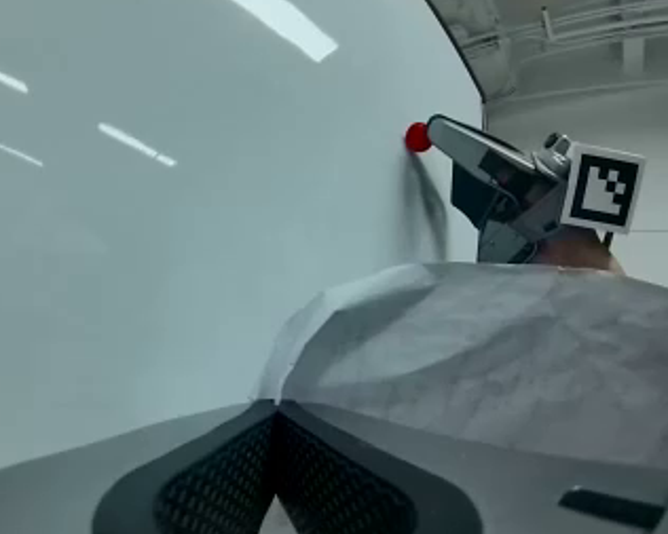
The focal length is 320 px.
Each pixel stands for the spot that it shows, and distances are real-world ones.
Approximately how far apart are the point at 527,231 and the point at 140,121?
0.977ft

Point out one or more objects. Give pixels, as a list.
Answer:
- paper (525, 355)

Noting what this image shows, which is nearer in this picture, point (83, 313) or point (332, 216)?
point (83, 313)

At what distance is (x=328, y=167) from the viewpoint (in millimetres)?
213

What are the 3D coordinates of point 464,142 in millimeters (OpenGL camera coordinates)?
(117, 107, -266)

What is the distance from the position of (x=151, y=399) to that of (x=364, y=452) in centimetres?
10.5

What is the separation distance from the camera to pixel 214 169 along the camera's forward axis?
0.495ft

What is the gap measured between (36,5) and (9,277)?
0.408 feet

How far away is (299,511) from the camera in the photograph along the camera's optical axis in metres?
0.093

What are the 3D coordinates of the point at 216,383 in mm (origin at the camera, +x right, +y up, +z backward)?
(-59, -62, -154)

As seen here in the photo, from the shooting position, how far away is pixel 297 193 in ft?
0.632

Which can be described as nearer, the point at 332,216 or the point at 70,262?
the point at 70,262

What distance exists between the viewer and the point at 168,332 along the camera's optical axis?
13.4 cm

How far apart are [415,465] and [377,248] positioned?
0.635 ft

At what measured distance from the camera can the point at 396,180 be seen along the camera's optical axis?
0.281m

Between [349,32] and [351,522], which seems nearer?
[351,522]

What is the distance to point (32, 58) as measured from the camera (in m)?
0.080

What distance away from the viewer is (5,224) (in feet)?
0.266
